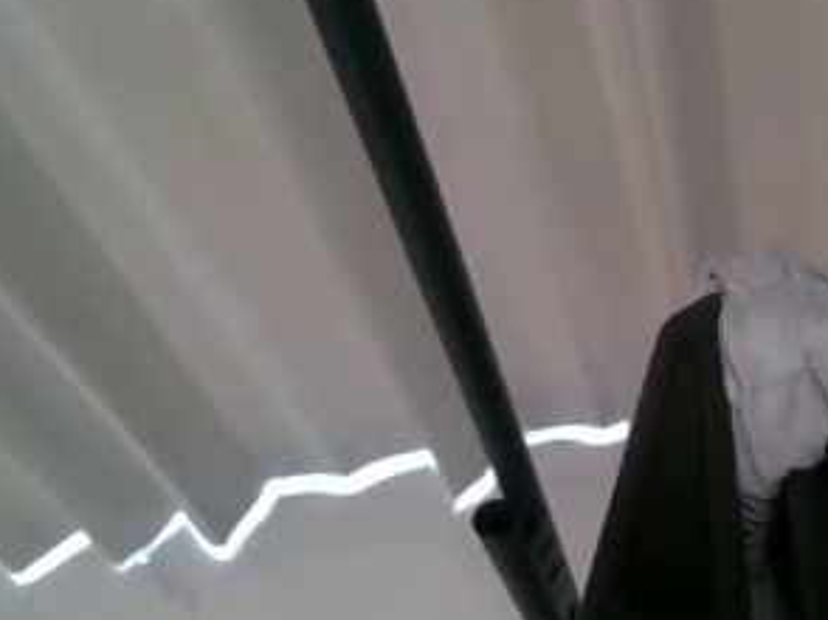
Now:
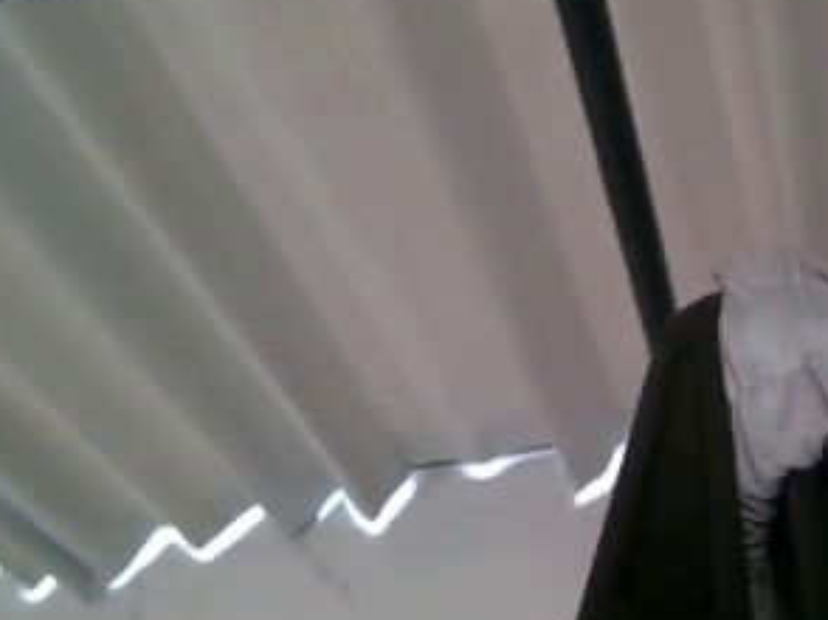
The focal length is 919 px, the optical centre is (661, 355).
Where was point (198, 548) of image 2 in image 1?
[17, 570]
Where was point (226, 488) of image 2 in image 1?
[47, 510]
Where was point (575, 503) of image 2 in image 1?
[454, 510]
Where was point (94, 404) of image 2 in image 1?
out of view
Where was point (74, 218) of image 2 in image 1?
out of view
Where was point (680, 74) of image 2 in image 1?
[547, 49]
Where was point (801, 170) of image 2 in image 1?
[681, 157]
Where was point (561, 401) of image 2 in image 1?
[429, 403]
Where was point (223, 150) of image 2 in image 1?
[24, 121]
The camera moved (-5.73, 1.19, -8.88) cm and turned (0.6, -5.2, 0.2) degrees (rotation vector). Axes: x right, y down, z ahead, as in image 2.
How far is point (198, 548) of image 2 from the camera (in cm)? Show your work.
In image 1: (17, 570)
Lens distortion: too large to triangulate
Depth ≈ 162.0 cm
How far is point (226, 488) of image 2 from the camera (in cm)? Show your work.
In image 1: (47, 510)
Lens distortion: too large to triangulate
Depth ≈ 157.0 cm
